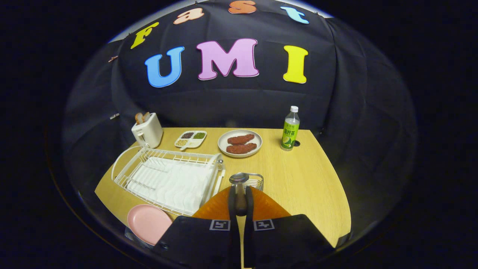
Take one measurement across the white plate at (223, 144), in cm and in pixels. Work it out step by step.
Physical span ≈ 20.1 cm
Opposite edges: (218, 145), (262, 141)
Span in pixels = √((262 - 218)² + (145 - 141)²) = 44 px
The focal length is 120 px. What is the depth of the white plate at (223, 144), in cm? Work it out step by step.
Depth = focal length · physical span / span in pixels = 120 · 20.1 / 44 = 54.8 cm
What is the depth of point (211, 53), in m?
0.504
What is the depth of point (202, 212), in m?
0.080
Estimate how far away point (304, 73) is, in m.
0.561
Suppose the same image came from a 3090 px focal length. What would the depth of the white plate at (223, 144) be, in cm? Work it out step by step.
Depth = focal length · physical span / span in pixels = 3090 · 20.1 / 44 = 1411.6 cm
